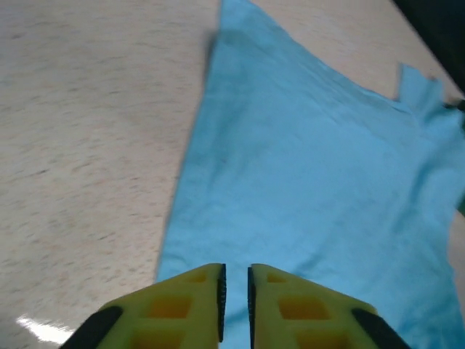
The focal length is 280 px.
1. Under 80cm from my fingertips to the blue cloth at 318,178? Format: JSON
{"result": true}
